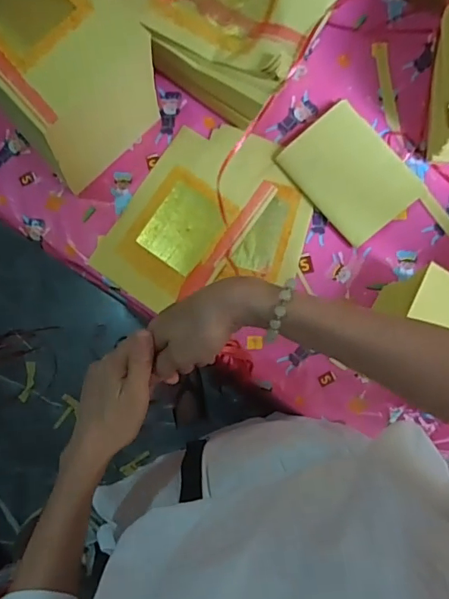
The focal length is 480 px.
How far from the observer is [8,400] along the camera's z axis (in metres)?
1.341

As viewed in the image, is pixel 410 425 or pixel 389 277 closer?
pixel 410 425

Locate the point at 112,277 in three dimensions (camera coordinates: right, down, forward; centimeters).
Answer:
(-15.5, -2.8, 65.3)

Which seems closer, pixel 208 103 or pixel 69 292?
pixel 208 103

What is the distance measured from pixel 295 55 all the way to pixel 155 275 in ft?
0.995

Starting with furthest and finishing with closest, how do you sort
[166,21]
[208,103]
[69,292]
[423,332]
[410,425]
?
1. [69,292]
2. [208,103]
3. [166,21]
4. [410,425]
5. [423,332]

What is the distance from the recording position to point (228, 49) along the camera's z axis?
1.990 ft

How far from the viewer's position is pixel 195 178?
26.40 inches

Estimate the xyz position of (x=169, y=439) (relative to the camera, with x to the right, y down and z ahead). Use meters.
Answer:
(-0.156, 0.401, 1.308)

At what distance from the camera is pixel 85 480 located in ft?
1.223

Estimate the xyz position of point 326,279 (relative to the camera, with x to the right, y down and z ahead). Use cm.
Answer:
(13.4, -2.2, 66.0)

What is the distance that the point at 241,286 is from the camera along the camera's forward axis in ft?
1.169

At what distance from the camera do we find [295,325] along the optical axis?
35.8 centimetres

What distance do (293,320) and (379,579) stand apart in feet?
0.607

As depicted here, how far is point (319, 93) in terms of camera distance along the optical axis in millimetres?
701

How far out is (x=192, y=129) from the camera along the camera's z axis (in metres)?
0.688

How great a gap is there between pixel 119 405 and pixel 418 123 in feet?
1.825

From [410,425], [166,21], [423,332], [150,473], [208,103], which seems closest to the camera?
[423,332]

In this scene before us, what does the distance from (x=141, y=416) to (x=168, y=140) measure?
0.429 meters

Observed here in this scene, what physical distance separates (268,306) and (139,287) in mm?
338

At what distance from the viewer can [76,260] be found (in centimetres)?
66.0

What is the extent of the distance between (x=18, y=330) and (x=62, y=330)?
0.130m

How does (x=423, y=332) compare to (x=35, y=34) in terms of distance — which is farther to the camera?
(x=35, y=34)
